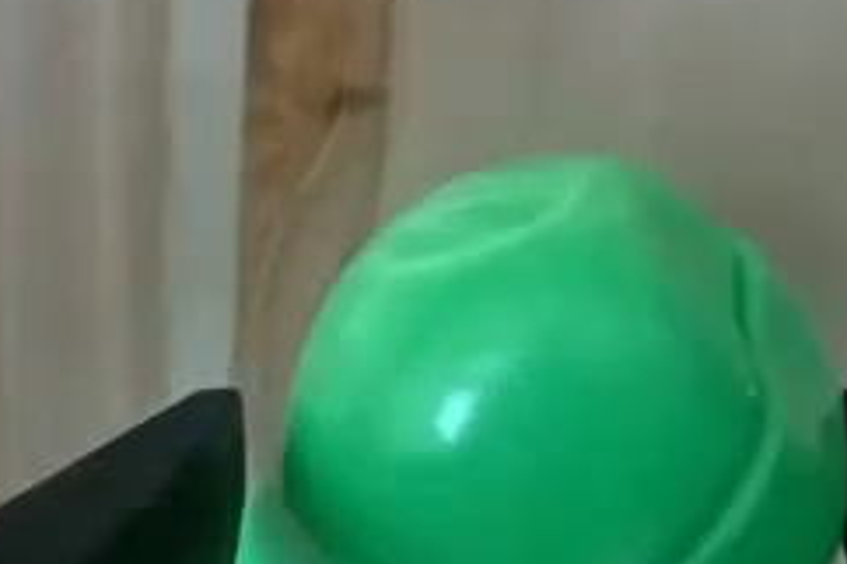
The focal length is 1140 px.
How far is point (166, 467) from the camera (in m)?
0.085
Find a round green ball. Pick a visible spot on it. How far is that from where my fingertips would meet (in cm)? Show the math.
Where the fingertips would meet: at (564, 449), depth ≈ 11.0 cm
Round green ball: at (540, 436), depth ≈ 8.8 cm
Ahead = object depth - fingertip depth = 8.8 - 11.0 = -2.2 cm
Right of the fingertips ≈ -0.4 cm
Down from the fingertips ≈ -0.5 cm
Straight-line distance = √(ahead² + right² + down²) = √((-2.2)² + (-0.4)² + (-0.5)²) = 2.3 cm
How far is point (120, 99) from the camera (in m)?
0.119
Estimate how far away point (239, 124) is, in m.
0.121
